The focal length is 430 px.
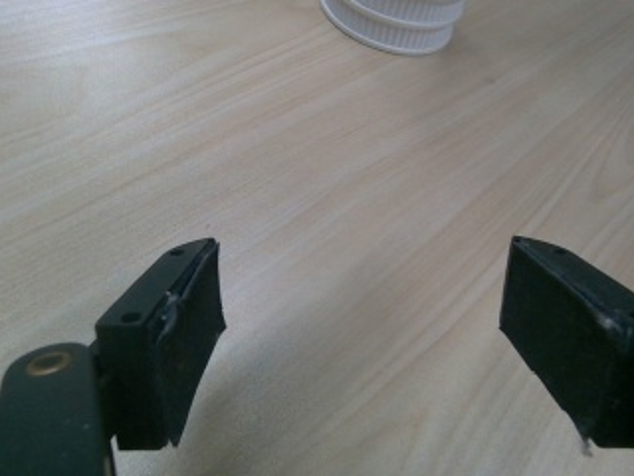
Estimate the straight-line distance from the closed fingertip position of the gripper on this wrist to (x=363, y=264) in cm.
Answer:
4.2

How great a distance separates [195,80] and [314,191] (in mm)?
75

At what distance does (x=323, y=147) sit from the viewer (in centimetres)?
18.1

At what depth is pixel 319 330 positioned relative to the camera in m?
0.139

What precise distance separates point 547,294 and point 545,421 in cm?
7.9

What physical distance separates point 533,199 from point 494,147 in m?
0.031

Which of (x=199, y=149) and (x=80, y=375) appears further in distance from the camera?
(x=199, y=149)

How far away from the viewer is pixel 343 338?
0.138 m

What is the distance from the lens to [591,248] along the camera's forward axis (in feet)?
0.593

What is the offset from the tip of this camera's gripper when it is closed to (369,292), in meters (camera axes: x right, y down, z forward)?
(0.007, 0.011, 0.036)

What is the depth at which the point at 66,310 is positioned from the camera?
0.126 metres

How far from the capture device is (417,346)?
5.60 inches

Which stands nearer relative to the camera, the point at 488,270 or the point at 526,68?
the point at 488,270

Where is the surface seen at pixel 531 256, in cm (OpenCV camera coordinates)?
(4.4, 0.4, 8.6)

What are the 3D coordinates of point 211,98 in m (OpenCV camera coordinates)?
(-0.045, -0.060, 0.184)

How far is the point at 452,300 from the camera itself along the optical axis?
0.505ft

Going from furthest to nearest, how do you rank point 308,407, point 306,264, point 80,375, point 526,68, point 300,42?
point 526,68
point 300,42
point 306,264
point 308,407
point 80,375

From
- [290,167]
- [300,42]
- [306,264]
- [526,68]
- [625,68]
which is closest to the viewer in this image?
[306,264]

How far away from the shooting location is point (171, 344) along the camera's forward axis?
7.1cm

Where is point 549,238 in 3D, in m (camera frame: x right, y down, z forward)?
(0.098, 0.000, 0.179)

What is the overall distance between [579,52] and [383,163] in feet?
0.608

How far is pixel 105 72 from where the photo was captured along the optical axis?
17.9cm

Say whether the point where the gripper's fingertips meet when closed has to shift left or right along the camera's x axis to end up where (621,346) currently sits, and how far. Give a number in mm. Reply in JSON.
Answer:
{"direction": "right", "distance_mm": 35}

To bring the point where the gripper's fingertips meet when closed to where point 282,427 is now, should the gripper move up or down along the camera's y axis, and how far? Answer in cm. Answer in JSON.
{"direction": "down", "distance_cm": 4.6}

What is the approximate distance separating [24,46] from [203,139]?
86mm

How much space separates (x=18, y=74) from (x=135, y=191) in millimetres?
74

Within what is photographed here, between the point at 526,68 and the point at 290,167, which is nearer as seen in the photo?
the point at 290,167
